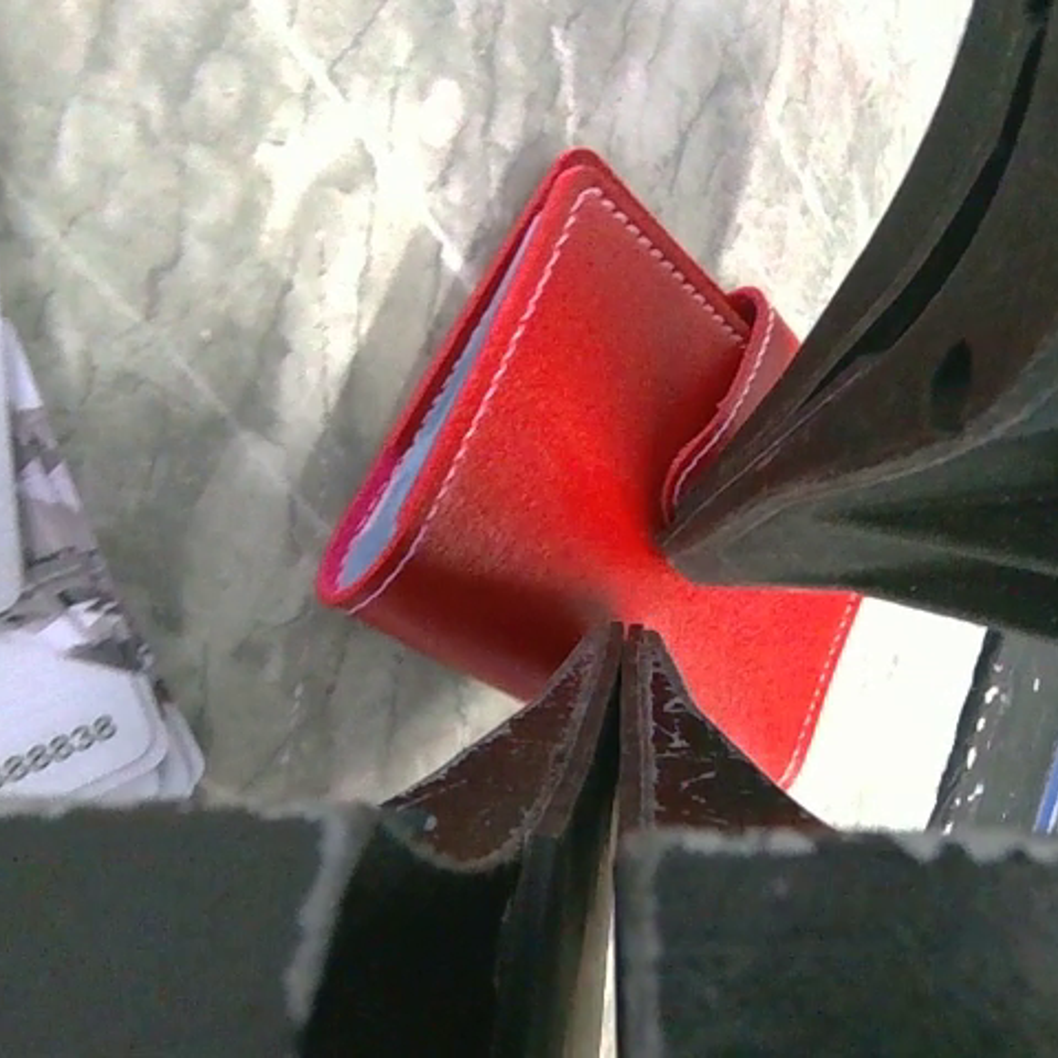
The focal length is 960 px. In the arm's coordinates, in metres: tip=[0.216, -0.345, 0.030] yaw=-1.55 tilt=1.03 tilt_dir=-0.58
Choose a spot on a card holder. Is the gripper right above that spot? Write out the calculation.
Card holder: at (598, 380)
Going straight down, the gripper lands at: (550, 627)
Offset right in the image ≈ -0.002 m
Offset up in the image ≈ 0.041 m
Image right, in the arm's axes = (cos(yaw), sin(yaw)) = (cos(-1.55), sin(-1.55)) = (0.021, -1.000)
Image up, in the arm's axes = (-sin(yaw), cos(yaw)) = (1.000, 0.021)
Move = offset right × image right + offset up × image up = -0.002 × (0.021, -1.000) + 0.041 × (1.000, 0.021) = (0.041, 0.003) m
Target = tip + move = (0.216, -0.345) + (0.041, 0.003) = (0.257, -0.342) m
Length of the move = √(0.041² + 0.003²) = 0.041 m
Lined up (within 0.02 m)? 0.041 ≥ 0.02, so no
